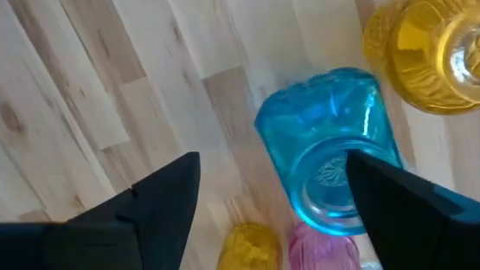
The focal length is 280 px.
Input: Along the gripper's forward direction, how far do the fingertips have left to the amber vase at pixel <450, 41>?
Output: 0.031 m
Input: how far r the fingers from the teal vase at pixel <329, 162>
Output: 0.026 m
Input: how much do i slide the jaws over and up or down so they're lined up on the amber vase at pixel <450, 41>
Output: right 0.079 m / up 0.043 m
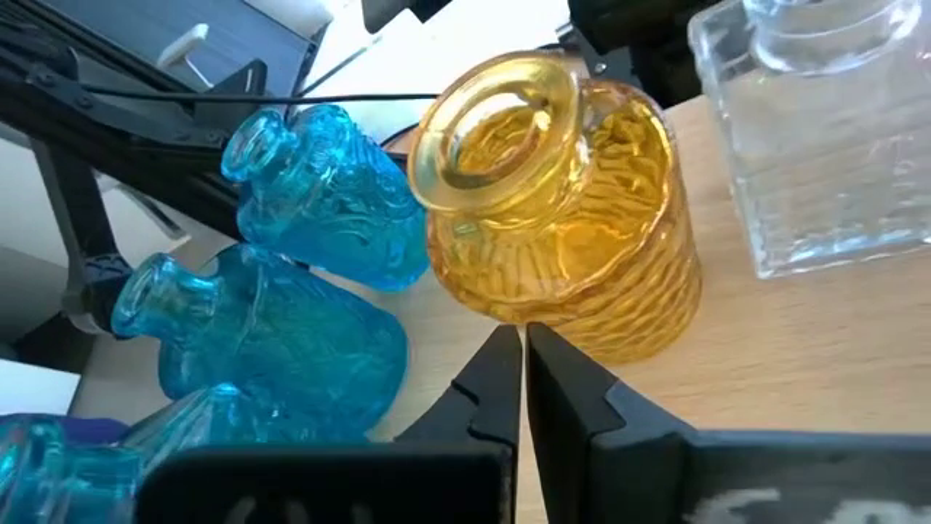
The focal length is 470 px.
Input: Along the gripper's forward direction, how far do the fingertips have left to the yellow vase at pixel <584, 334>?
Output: 0.029 m
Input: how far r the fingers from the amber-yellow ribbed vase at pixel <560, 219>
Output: 0.034 m
